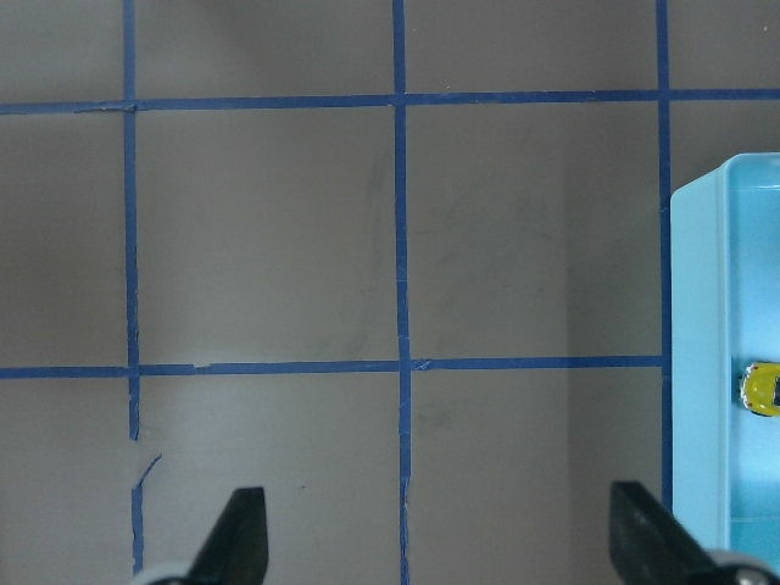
Prompt: how far is the car in front of gripper along the direction its pointing
Response: approximately 32.2 cm

Prompt: gripper has to go left to reach the car?
Response: no

